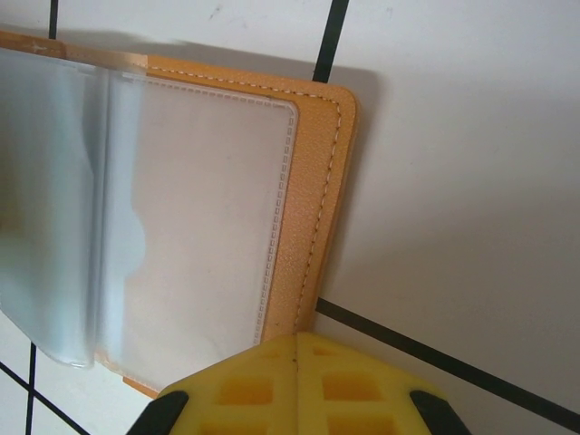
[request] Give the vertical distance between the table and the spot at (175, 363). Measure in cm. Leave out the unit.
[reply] 0.0
